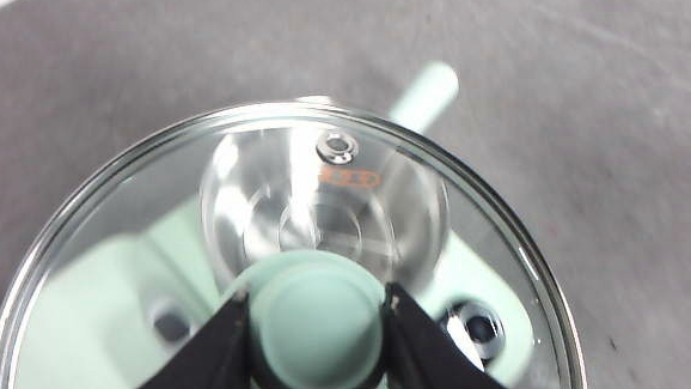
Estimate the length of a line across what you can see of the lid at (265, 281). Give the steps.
True size ~ 15.1 cm
Edges: (14, 281), (552, 281)
Apparent size = 552 - 14 = 538 px
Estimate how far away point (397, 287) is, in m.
0.116
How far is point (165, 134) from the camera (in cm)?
16.8
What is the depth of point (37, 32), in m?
0.539
